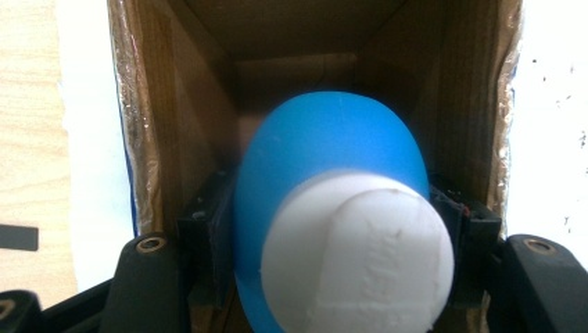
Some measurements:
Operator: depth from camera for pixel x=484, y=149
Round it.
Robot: 0.08 m
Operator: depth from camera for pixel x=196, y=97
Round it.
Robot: 0.12 m
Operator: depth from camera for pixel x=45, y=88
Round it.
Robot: 0.25 m
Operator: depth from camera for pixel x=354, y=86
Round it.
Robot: 0.23 m
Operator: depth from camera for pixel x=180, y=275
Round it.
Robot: 0.06 m
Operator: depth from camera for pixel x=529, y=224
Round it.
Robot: 0.26 m
